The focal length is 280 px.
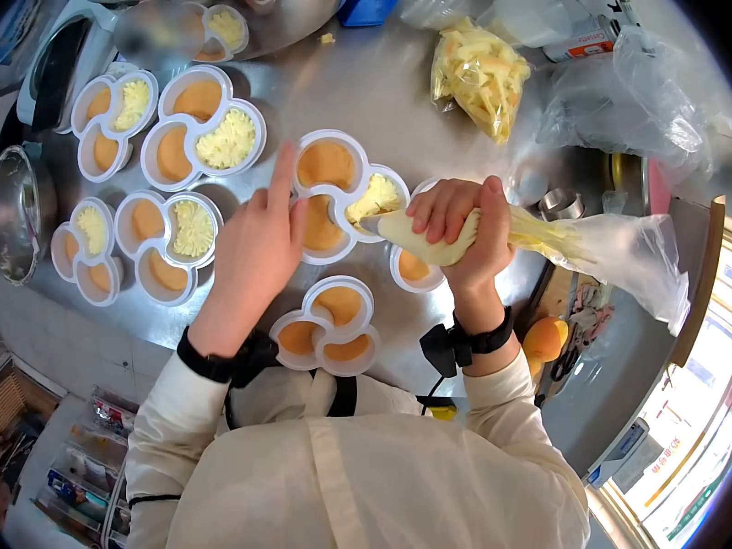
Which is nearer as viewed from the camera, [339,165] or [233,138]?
[233,138]

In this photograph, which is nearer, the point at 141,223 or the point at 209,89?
the point at 209,89

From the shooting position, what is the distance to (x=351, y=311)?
1.196 ft

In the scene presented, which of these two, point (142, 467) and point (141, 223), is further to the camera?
point (141, 223)

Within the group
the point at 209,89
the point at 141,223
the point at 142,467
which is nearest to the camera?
the point at 142,467

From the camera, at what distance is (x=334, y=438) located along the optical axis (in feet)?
0.676

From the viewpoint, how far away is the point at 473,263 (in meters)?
0.196

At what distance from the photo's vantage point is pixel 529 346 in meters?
0.447

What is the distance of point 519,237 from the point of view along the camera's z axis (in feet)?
0.587

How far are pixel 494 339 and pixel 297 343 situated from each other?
0.821 feet

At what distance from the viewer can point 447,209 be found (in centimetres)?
20.1

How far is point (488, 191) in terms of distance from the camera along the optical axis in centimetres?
17.4

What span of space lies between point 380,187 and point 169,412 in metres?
0.327

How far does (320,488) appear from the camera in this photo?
0.165m

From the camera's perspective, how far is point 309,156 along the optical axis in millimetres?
287

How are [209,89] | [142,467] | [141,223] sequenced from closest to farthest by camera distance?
1. [142,467]
2. [209,89]
3. [141,223]

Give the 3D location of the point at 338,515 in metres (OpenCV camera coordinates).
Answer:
(-0.015, 0.171, 0.144)

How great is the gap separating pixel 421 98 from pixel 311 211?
9.16 inches

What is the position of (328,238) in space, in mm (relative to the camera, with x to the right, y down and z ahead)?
(-43, -42, 325)

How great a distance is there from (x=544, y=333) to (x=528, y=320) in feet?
0.160

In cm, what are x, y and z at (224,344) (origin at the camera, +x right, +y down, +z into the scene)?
(-12.2, 6.1, 21.7)

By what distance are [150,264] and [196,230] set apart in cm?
8.9

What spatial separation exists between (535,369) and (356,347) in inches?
16.42
